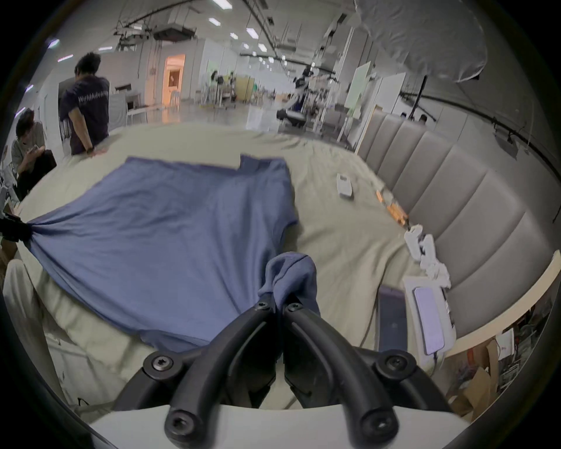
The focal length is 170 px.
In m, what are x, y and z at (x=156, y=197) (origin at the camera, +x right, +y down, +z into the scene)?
(-0.300, -0.067, 0.326)

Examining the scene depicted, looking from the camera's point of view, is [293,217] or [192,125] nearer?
[293,217]

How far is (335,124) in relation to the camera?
14.092ft

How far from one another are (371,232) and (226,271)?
0.371m

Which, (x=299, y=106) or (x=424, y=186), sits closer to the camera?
(x=424, y=186)

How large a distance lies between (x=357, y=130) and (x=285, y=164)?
3515mm

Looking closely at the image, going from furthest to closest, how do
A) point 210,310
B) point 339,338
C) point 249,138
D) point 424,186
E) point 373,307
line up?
point 249,138 → point 424,186 → point 373,307 → point 210,310 → point 339,338

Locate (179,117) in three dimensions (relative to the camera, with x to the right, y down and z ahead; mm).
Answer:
(-2525, -2680, 3081)

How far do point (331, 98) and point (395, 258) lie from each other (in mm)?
5618

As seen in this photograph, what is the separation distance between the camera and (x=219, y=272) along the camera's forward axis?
24.1 centimetres

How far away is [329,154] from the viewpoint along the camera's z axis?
81.6 centimetres

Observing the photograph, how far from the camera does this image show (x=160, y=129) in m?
0.706

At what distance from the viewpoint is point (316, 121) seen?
3.979 meters

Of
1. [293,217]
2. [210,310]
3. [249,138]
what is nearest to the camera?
[210,310]

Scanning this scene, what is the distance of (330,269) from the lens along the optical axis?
296 millimetres

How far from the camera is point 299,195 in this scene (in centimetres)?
45.1

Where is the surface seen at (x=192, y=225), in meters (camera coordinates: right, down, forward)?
(-0.173, 0.002, 0.296)

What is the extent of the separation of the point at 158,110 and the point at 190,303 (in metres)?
6.692

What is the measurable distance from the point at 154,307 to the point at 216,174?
375 millimetres

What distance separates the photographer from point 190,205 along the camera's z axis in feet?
1.095

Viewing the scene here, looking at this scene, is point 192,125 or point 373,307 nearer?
point 373,307

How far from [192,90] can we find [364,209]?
7.440 meters

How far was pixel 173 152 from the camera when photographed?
503 mm
